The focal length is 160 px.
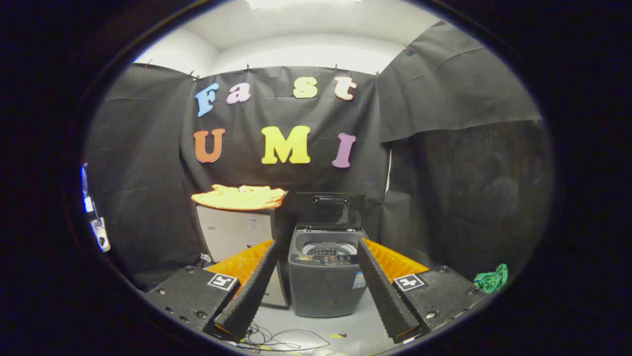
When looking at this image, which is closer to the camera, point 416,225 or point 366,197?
point 416,225

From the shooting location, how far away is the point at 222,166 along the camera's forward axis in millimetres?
1063

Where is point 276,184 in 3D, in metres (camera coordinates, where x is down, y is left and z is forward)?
(0.042, 0.328, 1.147)

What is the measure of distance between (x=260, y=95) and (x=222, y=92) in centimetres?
39.0

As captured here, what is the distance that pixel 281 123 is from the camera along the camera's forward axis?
1.08 m

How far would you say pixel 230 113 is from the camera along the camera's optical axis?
39.75 inches

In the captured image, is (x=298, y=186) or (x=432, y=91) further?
(x=298, y=186)

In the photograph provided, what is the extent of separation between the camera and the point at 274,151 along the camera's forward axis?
1109 millimetres

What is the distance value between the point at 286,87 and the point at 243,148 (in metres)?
0.64

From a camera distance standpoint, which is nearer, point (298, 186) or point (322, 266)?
point (322, 266)

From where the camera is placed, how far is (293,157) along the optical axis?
1.13m

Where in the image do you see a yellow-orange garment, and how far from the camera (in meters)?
[240,197], 0.636 meters

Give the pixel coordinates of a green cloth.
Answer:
(492,278)

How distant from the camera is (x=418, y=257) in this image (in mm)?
724

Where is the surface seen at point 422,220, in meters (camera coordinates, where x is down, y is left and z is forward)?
(0.276, -0.608, 0.774)

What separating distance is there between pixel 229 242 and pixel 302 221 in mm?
410

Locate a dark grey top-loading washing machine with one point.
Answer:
(323, 276)

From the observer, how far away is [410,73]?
24.41 inches

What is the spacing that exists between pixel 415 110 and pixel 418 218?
2.379ft

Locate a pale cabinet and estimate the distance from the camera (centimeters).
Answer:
(236, 233), 54.4 centimeters

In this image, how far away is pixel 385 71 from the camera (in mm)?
889
